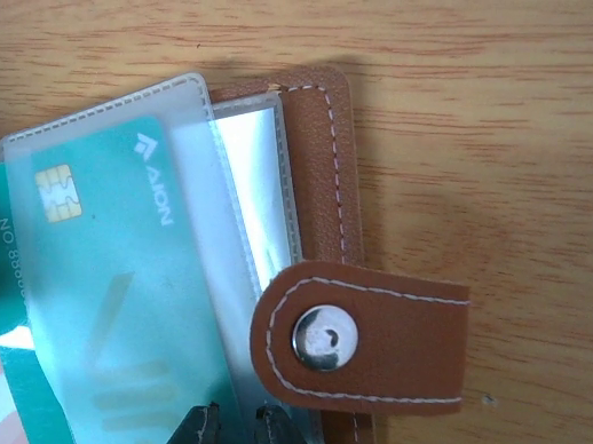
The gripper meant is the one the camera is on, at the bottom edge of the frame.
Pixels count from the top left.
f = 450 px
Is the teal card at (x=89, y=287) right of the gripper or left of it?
left
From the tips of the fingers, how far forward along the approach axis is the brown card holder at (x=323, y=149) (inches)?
0.6
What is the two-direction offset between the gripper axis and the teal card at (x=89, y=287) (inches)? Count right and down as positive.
(-1.3, -1.0)
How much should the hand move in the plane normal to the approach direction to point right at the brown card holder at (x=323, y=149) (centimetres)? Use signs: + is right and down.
(1.6, -5.6)
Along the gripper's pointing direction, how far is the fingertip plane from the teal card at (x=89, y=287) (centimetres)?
1.4
